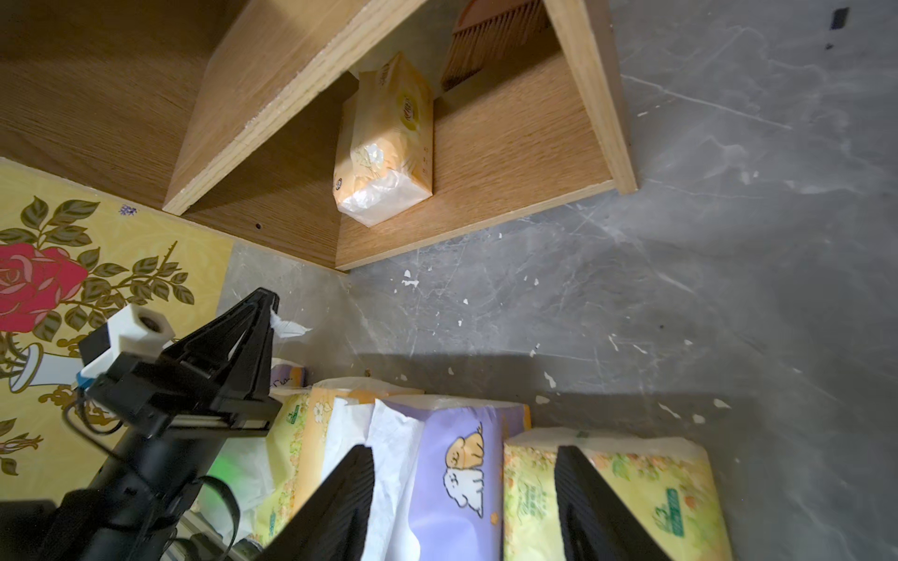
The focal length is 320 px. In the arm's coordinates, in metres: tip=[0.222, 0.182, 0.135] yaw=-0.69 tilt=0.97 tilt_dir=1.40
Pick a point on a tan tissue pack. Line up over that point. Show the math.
Tan tissue pack: at (385, 145)
Spot straight below the gripper: (565, 435)
Offset right in the picture: about -0.114 m
Offset up in the picture: about 0.203 m
Picture right, in the arm's axes = (cos(yaw), sin(yaw)) = (cos(-0.69), sin(-0.69)) = (0.771, -0.637)
Picture up, in the arm's axes = (-sin(yaw), cos(yaw)) = (0.637, 0.771)
Move = offset right * picture right + offset up * picture up = -0.114 * (0.771, -0.637) + 0.203 * (0.637, 0.771) = (0.041, 0.229) m
New position = tip + move = (0.222, 0.182) + (0.041, 0.229) = (0.263, 0.411) m
Distance to move = sqrt(0.041^2 + 0.229^2) = 0.233 m
Already lined up (within 0.02 m)? 0.233 >= 0.02, so no
